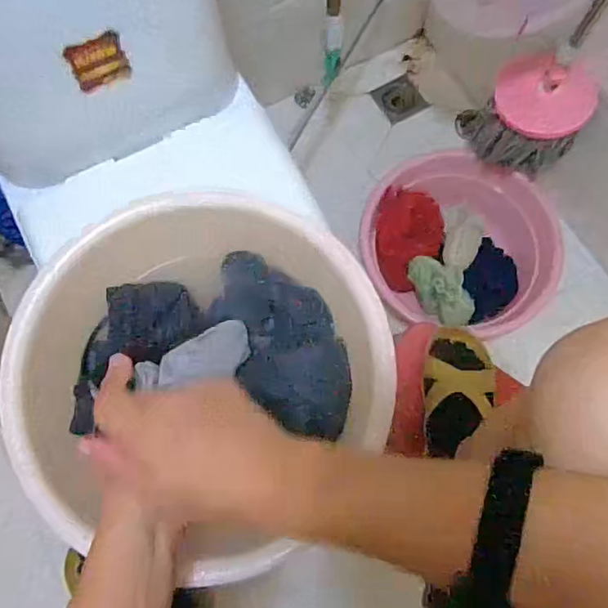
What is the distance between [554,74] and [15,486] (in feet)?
3.368

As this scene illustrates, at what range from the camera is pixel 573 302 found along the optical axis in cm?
103.1

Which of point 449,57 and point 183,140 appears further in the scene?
point 449,57

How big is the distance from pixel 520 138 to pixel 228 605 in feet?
3.357

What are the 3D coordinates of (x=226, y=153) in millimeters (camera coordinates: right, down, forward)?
(-113, -220, 784)

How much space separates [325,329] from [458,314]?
1.704 feet

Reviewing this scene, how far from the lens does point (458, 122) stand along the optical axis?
1.237 m

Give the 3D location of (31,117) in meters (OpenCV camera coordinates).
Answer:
(-0.325, -0.223, 0.640)

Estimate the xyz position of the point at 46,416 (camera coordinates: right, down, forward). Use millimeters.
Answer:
(-245, 107, 511)

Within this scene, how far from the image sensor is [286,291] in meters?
0.575

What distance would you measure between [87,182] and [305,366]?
40.9 cm

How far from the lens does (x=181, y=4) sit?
0.662 meters

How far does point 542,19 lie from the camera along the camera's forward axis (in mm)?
843

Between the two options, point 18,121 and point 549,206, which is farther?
point 549,206

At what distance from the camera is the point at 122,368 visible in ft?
1.410

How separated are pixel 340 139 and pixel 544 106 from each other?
1.502 feet

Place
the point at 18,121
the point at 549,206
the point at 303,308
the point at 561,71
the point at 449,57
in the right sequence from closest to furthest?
the point at 303,308 → the point at 18,121 → the point at 561,71 → the point at 549,206 → the point at 449,57

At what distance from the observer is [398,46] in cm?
125.8

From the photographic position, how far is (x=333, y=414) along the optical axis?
528 millimetres

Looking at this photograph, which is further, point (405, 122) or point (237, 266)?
point (405, 122)

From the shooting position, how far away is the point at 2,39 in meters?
0.565

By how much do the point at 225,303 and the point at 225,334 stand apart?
0.065 metres

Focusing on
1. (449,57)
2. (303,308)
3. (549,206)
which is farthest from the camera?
(449,57)
